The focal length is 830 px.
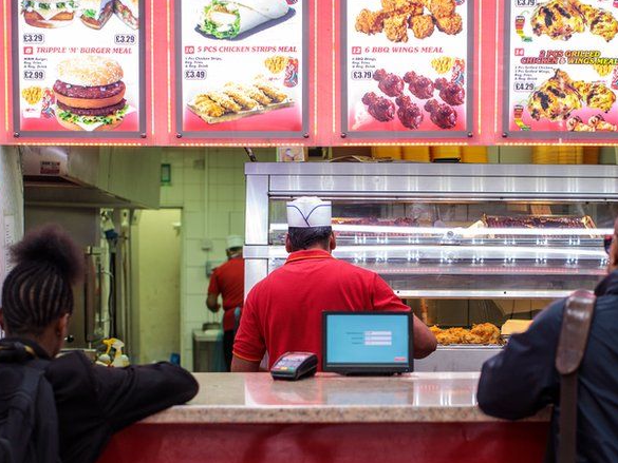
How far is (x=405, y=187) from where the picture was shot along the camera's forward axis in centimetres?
431

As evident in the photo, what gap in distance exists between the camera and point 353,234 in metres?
4.46

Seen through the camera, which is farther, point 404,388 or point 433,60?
point 433,60

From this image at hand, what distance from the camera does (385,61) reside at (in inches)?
141

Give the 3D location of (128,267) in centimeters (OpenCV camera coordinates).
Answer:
(-192, 39, 905)

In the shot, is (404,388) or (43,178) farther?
(43,178)

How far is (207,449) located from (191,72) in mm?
1899

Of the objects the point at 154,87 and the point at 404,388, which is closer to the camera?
the point at 404,388

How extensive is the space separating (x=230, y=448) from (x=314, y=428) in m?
0.23

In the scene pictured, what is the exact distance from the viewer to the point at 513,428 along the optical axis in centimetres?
216

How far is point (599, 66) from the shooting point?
3561 millimetres

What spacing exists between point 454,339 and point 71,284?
8.94 ft

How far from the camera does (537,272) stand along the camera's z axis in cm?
428

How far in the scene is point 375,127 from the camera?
11.8 ft

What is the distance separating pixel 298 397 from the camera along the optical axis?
7.43ft

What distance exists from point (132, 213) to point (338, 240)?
5220mm

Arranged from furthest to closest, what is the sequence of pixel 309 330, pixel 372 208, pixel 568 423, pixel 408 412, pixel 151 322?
pixel 151 322
pixel 372 208
pixel 309 330
pixel 408 412
pixel 568 423

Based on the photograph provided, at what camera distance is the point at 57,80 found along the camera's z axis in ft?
12.0

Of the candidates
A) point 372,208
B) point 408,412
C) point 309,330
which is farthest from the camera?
point 372,208

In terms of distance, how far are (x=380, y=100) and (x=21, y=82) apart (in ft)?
5.02

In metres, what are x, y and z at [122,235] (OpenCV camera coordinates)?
(-1.87, 0.05, 8.55)

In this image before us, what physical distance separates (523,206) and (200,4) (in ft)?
6.53

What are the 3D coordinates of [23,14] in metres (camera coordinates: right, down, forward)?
(-1.20, -0.92, 3.66)
